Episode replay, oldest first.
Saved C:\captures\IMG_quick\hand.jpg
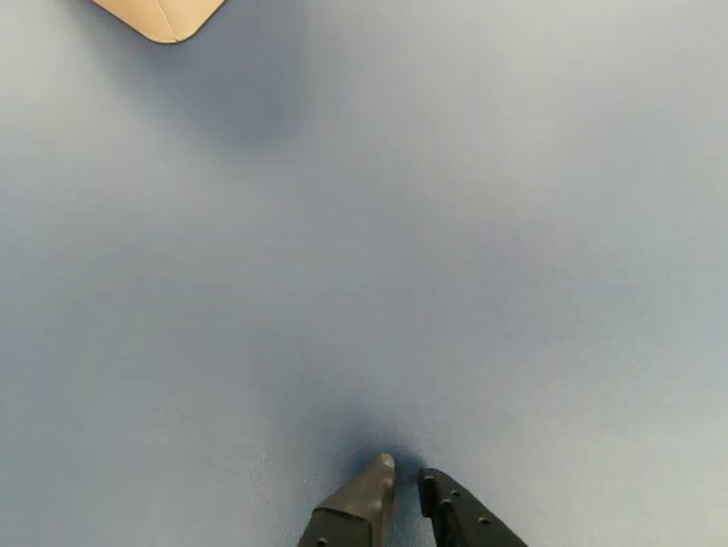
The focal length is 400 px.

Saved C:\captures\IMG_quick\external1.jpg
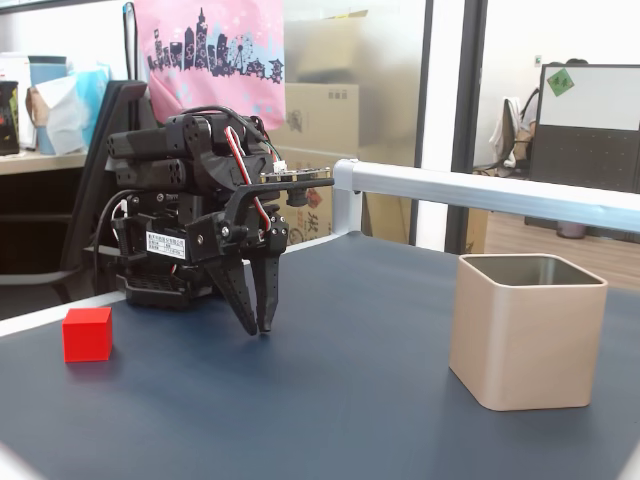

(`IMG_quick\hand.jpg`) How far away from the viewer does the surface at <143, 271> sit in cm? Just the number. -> 12.4
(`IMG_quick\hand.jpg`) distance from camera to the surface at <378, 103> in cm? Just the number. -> 14.0
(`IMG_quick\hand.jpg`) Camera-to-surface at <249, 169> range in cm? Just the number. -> 13.3
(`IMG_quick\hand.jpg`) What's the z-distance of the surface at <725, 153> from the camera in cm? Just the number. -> 13.9
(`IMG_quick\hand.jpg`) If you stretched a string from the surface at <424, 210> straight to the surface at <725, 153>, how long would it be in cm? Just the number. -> 9.8
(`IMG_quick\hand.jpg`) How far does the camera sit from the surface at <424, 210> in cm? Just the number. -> 13.2
